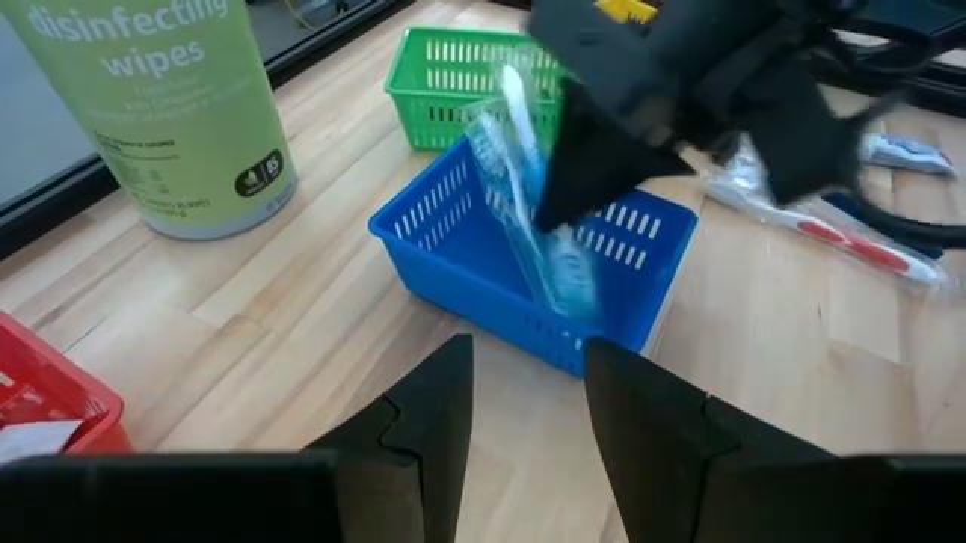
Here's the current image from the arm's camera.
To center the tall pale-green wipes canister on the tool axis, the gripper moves 7.2 inches to the left and 1.7 inches up.
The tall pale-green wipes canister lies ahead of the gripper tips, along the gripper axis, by 6.7 inches.
